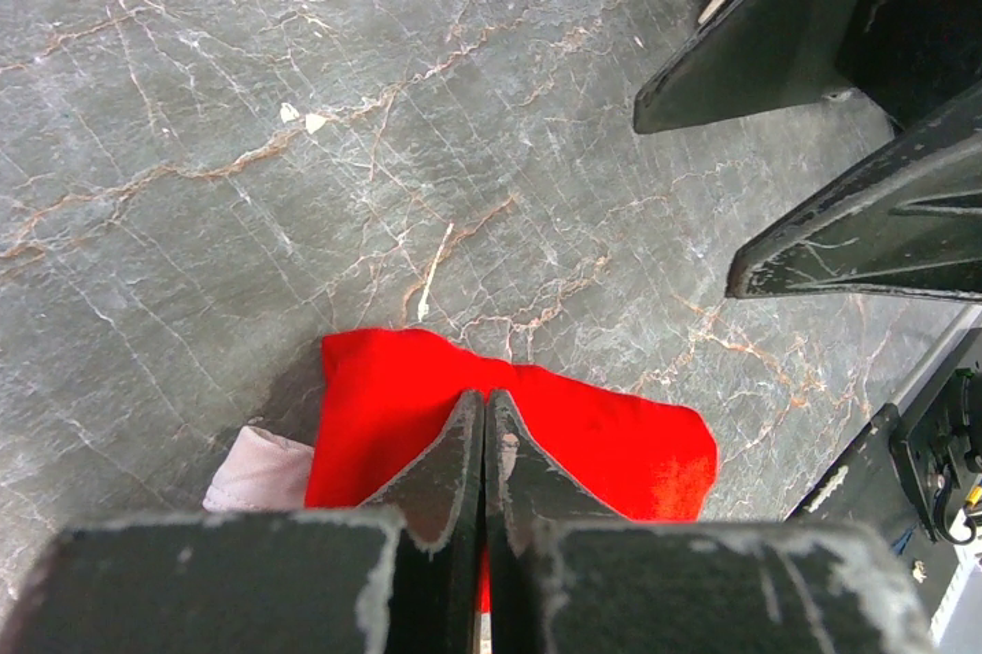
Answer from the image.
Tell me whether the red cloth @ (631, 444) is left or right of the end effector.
I'm going with right.

